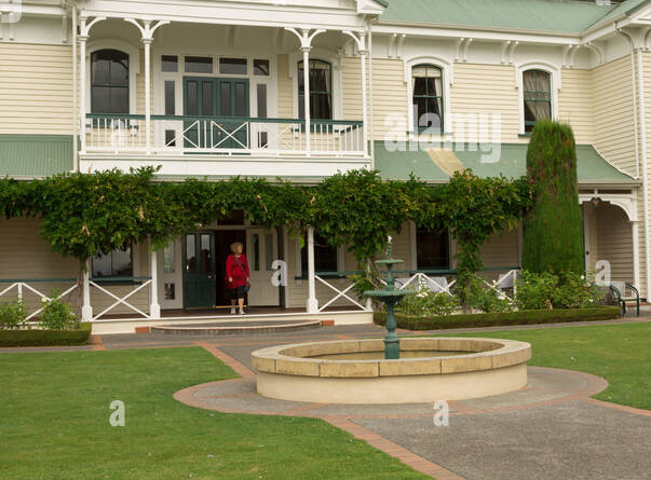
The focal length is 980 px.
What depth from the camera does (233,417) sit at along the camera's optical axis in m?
10.4

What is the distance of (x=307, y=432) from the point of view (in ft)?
31.1

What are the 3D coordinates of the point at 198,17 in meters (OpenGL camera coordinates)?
(-2.96, 5.25, -23.34)

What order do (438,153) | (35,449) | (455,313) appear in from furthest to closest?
(438,153)
(455,313)
(35,449)

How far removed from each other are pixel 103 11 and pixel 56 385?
11.9 m

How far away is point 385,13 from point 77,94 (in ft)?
28.9

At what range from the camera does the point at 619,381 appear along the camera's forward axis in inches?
484

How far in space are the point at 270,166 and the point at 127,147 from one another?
326 centimetres

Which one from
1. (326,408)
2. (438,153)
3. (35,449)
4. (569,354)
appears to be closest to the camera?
(35,449)

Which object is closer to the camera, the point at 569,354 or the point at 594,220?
the point at 569,354

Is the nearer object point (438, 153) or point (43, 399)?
point (43, 399)

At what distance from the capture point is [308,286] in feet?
82.9

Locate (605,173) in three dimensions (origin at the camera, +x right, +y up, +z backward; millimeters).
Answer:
(7764, 1851, -26544)

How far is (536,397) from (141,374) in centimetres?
610

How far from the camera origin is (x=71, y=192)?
70.7ft

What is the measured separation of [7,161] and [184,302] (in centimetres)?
543

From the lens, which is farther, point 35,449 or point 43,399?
point 43,399

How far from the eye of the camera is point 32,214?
21.6 metres

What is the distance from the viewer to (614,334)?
18.6 meters

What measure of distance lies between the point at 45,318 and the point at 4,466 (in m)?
12.7

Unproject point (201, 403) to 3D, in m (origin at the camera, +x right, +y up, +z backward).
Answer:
(-1.38, -1.85, -11.50)

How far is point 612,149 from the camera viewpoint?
27479 mm

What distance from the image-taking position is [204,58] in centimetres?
2580
